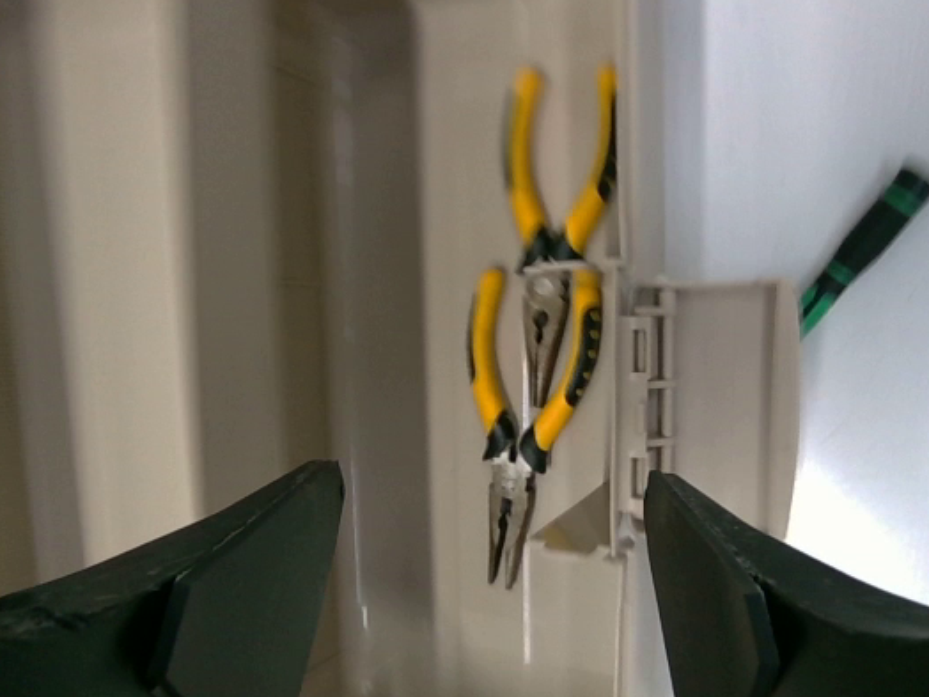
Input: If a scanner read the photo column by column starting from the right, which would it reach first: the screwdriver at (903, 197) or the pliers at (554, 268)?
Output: the screwdriver
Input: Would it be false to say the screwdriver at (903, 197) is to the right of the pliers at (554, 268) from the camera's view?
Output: no
